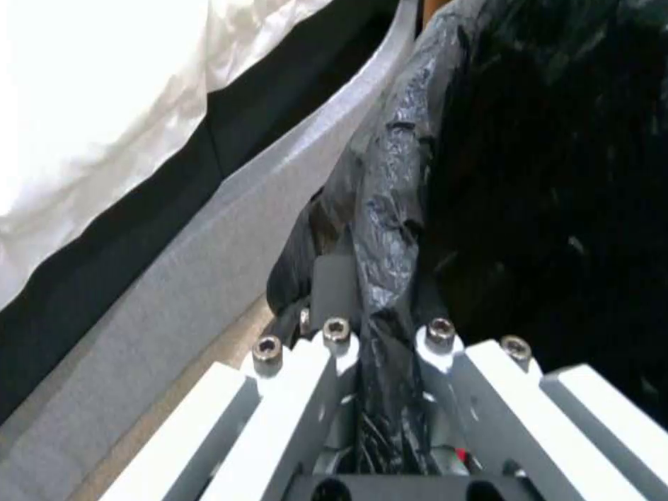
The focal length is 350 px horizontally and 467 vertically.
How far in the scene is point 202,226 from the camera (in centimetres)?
49.4

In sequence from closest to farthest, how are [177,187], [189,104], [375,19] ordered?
[189,104] → [177,187] → [375,19]

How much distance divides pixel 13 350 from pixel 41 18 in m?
0.229

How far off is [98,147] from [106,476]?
1.220ft

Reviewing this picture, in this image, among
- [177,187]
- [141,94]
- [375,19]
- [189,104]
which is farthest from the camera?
[375,19]

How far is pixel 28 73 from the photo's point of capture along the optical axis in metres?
0.243

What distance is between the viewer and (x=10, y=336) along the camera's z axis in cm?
31.5

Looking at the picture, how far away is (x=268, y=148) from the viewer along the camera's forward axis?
0.574 m

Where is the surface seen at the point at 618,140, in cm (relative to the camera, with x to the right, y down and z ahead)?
(14.3, -4.1, 17.0)

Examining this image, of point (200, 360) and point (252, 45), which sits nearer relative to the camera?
point (252, 45)

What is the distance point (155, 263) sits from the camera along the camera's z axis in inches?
17.75

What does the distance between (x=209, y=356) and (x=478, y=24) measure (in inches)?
21.38

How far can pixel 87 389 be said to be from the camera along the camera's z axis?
43.2 cm

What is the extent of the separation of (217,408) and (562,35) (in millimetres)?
190

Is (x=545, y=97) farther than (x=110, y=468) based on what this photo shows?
No

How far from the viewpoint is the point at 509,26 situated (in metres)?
0.160

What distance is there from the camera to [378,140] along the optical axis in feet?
0.407

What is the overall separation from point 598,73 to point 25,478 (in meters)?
0.603

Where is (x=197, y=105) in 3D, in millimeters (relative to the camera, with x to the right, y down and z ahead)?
(-156, -125, 394)

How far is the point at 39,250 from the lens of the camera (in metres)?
0.299

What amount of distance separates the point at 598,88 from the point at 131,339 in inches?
20.39

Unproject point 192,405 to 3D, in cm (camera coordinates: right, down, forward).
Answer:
(-3.1, 2.5, 7.4)

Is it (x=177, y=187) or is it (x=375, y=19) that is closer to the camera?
(x=177, y=187)
